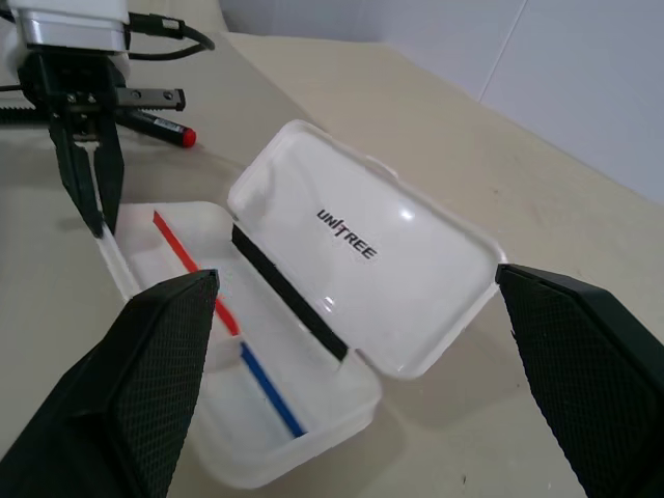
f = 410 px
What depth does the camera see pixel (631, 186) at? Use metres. 0.595 m
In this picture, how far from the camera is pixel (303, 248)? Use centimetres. 26.0 cm
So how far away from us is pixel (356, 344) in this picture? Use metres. 0.227 m
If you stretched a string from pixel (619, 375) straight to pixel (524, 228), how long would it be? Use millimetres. 390 mm
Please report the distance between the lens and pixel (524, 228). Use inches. 16.4 in
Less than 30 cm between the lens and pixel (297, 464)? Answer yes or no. Yes
